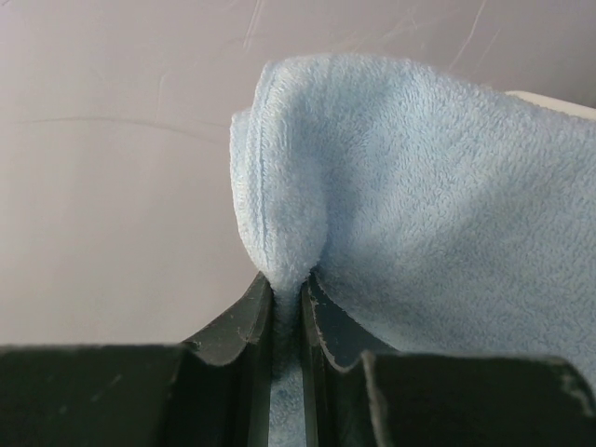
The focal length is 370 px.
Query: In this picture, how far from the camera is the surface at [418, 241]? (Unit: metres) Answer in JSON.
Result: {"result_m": 0.132}
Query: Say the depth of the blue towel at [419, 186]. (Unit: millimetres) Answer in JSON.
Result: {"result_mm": 129}
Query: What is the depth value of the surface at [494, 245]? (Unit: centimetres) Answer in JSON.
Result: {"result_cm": 13.2}
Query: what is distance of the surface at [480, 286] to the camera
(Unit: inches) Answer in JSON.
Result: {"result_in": 5.4}
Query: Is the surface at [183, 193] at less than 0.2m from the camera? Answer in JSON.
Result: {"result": false}
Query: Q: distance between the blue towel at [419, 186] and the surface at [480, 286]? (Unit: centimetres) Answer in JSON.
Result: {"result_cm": 4.5}
